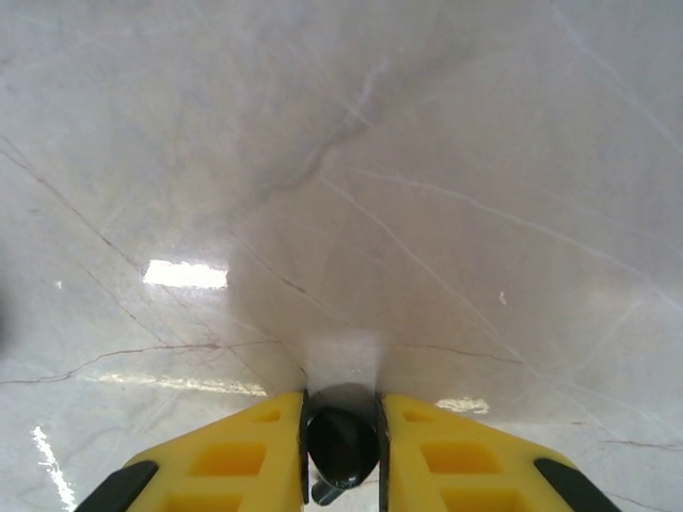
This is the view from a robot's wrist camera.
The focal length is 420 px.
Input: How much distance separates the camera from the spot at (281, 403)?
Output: ~3.3in.
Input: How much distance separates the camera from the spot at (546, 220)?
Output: ~2.7in.
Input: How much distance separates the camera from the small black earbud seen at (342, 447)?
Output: ~3.5in.
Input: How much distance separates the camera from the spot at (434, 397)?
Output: ~3.5in.
